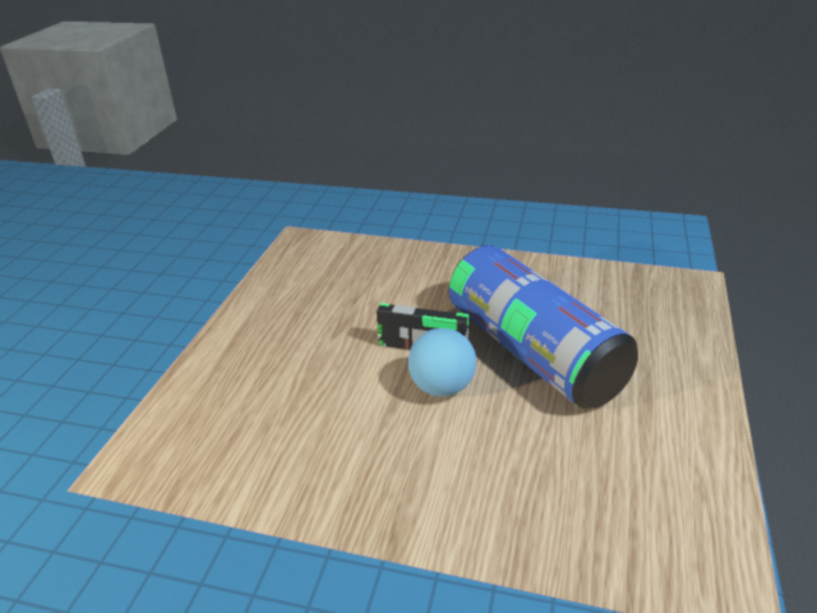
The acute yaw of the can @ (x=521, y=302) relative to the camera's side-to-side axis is 57 deg.
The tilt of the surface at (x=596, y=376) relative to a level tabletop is 89 deg.
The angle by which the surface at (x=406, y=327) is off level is 90 deg.
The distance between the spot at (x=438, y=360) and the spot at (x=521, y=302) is 6.9 cm.
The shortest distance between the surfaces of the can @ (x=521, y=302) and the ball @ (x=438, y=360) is 2.4 cm.
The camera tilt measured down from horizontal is 36 deg.
